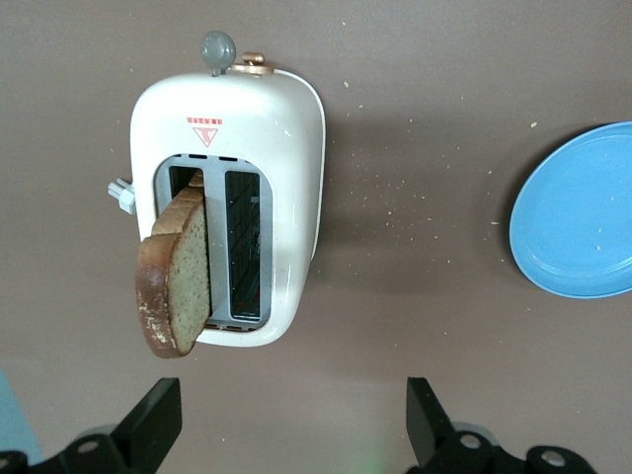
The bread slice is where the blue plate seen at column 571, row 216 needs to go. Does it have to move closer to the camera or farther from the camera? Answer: closer
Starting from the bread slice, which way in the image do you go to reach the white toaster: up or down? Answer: up
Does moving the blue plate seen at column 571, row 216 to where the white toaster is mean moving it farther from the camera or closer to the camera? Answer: closer
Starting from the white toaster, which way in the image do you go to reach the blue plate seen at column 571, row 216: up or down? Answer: down
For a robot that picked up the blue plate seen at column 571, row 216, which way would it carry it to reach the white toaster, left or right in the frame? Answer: left
